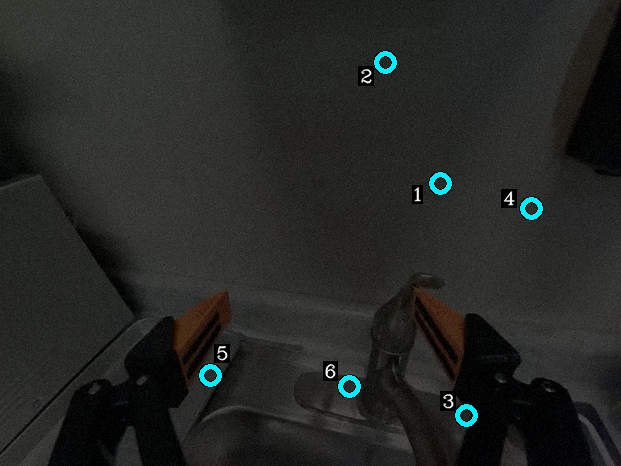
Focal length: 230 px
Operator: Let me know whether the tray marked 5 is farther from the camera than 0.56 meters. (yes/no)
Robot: no
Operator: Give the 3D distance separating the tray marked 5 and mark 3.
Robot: approximately 0.397 meters
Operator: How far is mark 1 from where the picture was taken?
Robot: approximately 0.262 meters
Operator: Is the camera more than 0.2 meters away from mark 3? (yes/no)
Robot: yes
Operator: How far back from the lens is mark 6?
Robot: approximately 0.360 meters
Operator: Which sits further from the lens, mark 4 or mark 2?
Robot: mark 4
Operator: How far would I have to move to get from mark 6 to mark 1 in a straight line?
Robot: approximately 0.321 meters
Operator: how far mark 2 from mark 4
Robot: approximately 0.223 meters
